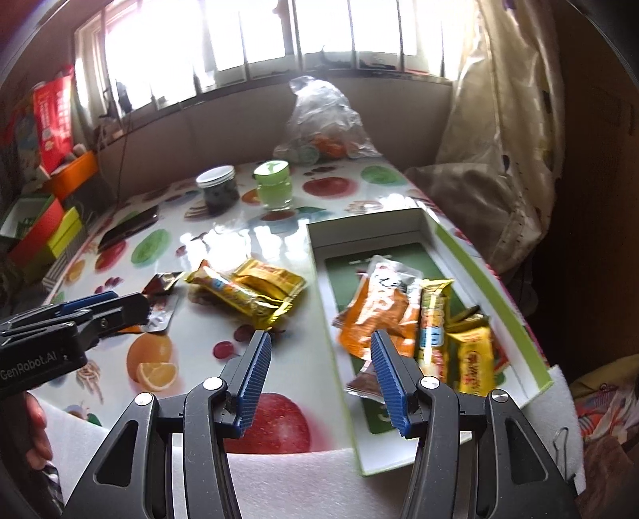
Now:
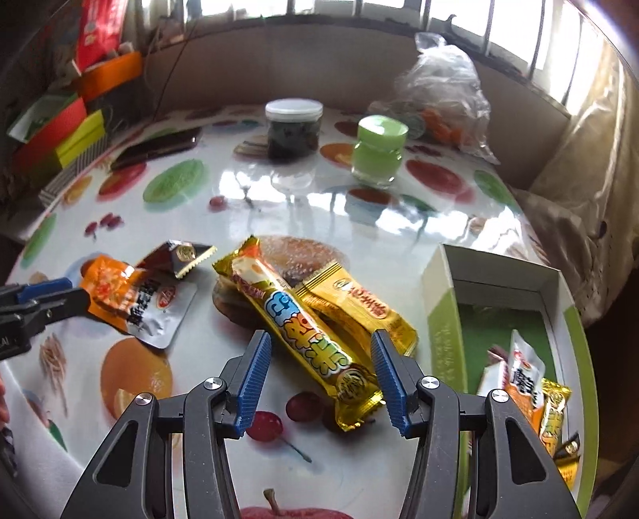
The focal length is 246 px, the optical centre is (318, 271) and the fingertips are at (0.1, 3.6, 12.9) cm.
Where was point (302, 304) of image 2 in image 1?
[232, 279]
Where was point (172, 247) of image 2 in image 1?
[159, 276]
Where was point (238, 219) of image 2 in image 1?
[197, 255]
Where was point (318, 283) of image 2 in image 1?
[242, 270]
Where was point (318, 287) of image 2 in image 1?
[242, 271]
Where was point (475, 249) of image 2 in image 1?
[338, 218]
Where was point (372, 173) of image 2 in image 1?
[273, 202]
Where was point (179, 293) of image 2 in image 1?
[168, 301]
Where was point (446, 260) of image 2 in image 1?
[309, 231]
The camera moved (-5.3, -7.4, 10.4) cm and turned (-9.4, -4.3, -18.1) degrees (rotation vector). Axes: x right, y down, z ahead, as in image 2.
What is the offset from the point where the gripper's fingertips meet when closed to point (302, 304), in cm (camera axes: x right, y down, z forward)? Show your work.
In image 1: (232, 279)
Lens distortion: small
Without the rotation = (232, 279) rotated by (9.4, 4.3, 18.1) degrees = (259, 215)
Disparity in y = 215 − 304 = -89 px
Pixels from centre = 215 − 271 = -56 px
Depth = (focal length × move down − pixels from centre × move ahead) ÷ disparity = (246 × (-7.4) − (-56) × 10.4) ÷ (-89) = (-1820.4 − (-582.4)) ÷ (-89) = -1238 ÷ (-89) = 13.9 cm
Right of the camera = (x − centre x) × depth ÷ focal length = (302 − 318) × 13.9 ÷ 246 = -0.9 cm
Down from the camera = (y − centre y) × depth ÷ focal length = (304 − 271) × 13.9 ÷ 246 = 1.9 cm
From the fingertips = (right, down, depth) − fingertips = (-0.9, 1.9, 13.9) − (0.1, 3.6, 12.9) = (-1.0, -1.7, 1.0) cm
Is that point where the fingertips would close? maybe
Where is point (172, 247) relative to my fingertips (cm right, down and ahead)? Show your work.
In image 1: (159, 276)
Lens distortion: too large to triangulate
Depth by eye ≈ 14.8 cm
Right of the camera ≈ -10.1 cm
Down from the camera ≈ -1.7 cm
From the fingertips = (right, down, depth) − fingertips = (-10.1, -1.7, 14.8) − (0.1, 3.6, 12.9) = (-10.2, -5.3, 1.9) cm
Is that point where the fingertips would close? no
